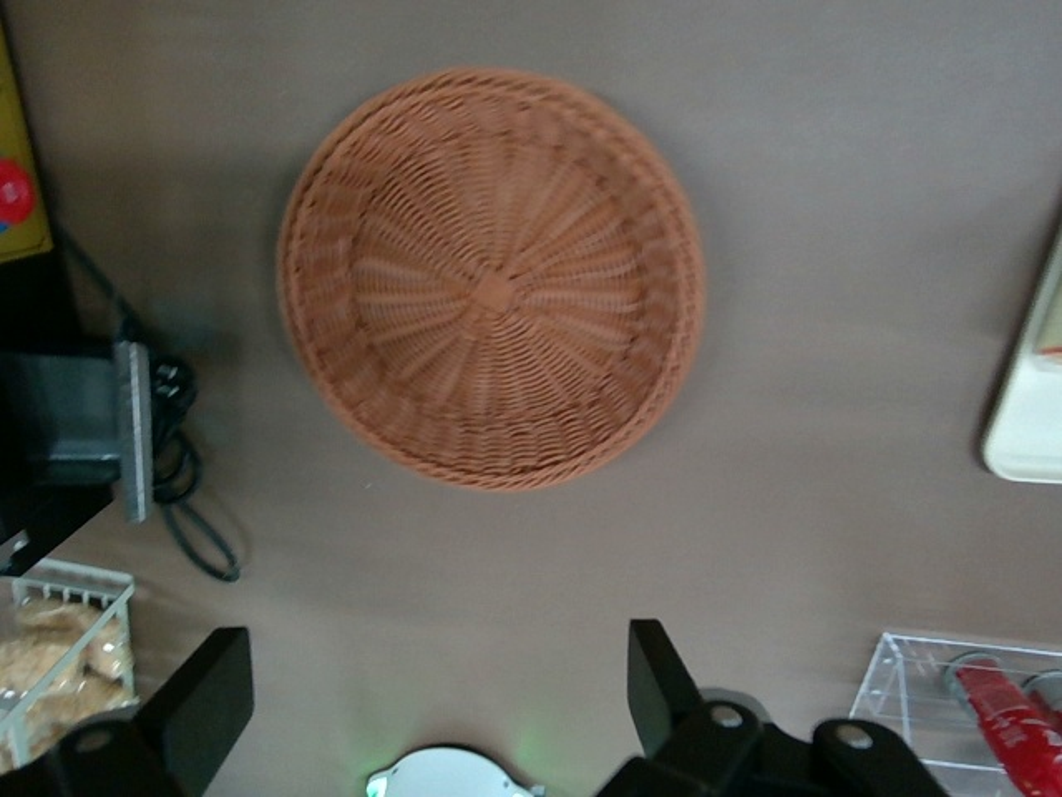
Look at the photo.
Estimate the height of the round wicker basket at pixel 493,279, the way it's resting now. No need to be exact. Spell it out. Fifty-seven millimetres
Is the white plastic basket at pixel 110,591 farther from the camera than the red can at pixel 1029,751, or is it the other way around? The white plastic basket
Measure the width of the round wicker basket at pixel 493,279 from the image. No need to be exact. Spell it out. Two hundred ninety millimetres
